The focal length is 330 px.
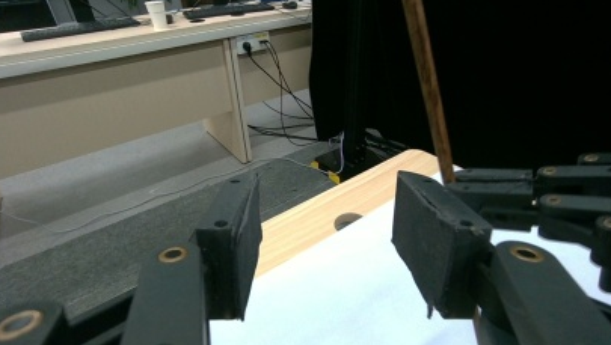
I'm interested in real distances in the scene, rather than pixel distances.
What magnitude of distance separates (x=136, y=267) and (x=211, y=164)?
0.756 meters

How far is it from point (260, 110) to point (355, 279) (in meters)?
2.183

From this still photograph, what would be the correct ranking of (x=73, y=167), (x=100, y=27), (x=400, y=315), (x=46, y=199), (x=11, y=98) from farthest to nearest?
(x=73, y=167) > (x=46, y=199) > (x=100, y=27) > (x=11, y=98) > (x=400, y=315)

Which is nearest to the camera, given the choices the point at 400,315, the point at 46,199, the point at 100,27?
the point at 400,315

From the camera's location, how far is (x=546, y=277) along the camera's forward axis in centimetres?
6.0

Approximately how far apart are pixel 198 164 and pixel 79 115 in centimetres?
70.0

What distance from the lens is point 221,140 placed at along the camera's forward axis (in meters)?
2.057

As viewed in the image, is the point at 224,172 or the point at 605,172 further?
the point at 224,172

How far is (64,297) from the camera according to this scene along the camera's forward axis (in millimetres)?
1146

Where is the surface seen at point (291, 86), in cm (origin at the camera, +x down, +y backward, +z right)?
(-47.1, -179.5, -7.5)

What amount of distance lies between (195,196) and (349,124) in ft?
2.794

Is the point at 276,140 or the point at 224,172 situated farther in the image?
the point at 276,140

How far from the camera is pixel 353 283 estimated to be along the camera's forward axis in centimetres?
36.8

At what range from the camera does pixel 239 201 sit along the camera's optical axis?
8.4 cm

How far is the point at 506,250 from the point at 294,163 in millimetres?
1781

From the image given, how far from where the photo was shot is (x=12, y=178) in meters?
1.828

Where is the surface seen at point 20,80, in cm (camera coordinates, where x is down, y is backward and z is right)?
(-31.6, -110.1, -97.9)

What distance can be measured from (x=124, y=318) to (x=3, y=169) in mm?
1569

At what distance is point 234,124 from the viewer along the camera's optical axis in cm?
176.1

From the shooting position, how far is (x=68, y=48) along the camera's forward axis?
1.146 meters

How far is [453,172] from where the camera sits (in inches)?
7.03

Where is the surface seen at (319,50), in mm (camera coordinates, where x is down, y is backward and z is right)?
(-537, -1439, 59)

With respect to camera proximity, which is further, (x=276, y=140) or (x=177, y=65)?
(x=276, y=140)
